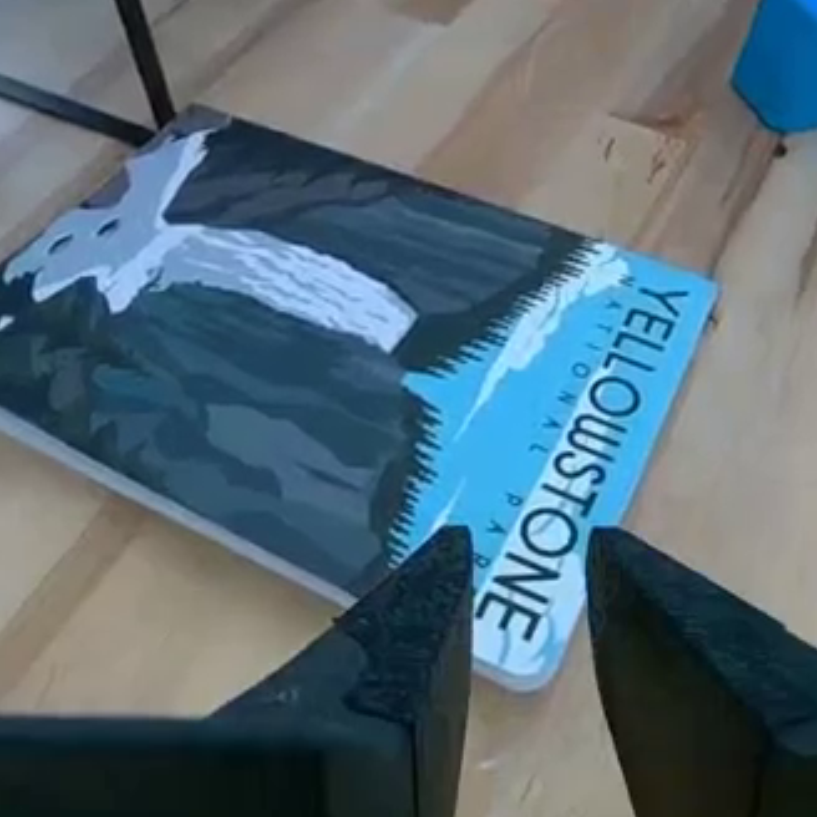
The Yellowstone book at x=305, y=382 lies to the gripper's left.
The forward offset of the Yellowstone book at x=305, y=382 from the gripper's fingertips along the gripper's pointing direction is 5.3 inches.
